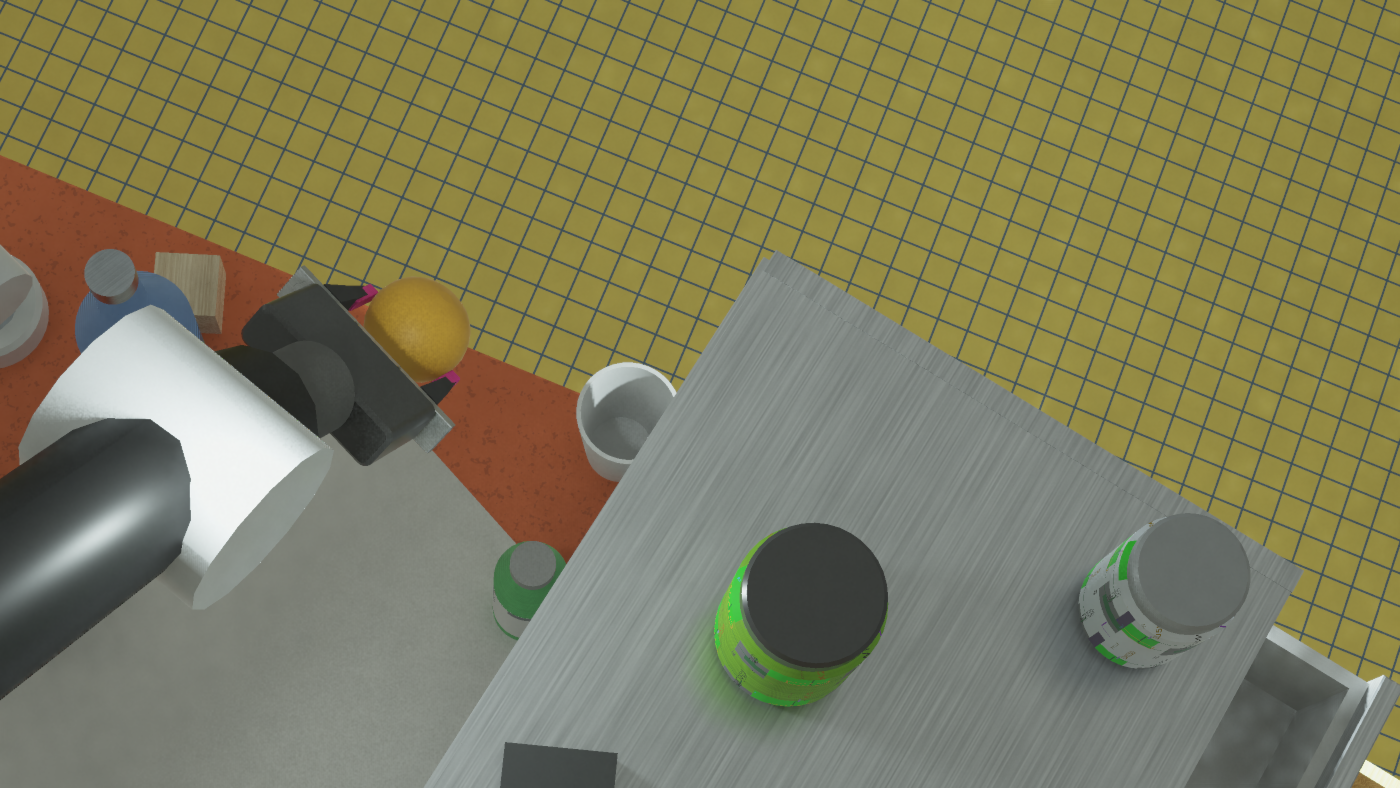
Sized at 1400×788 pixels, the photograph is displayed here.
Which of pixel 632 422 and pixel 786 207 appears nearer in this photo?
pixel 632 422

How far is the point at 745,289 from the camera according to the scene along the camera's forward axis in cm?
130.6

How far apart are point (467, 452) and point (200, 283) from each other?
224 mm

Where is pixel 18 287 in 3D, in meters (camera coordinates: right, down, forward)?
(-0.463, -0.072, 1.700)

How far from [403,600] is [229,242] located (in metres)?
1.08

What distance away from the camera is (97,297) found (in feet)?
4.96

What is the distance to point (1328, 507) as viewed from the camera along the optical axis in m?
2.79

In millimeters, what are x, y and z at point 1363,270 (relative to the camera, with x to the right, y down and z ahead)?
(760, -141, 2865)

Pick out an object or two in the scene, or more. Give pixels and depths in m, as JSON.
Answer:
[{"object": "jar", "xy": [801, 614], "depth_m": 1.148}, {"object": "cup", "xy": [620, 414], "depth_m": 1.812}]

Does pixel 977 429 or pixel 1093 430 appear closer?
pixel 977 429

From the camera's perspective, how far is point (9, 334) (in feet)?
5.78

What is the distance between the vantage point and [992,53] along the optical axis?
2895mm

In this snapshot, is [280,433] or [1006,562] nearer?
[280,433]

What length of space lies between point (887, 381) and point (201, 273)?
2.167ft

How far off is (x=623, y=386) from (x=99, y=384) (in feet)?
2.08

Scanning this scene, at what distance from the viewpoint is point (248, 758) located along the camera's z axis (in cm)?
173.3

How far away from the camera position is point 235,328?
1814 millimetres

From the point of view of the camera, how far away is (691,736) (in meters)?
1.24
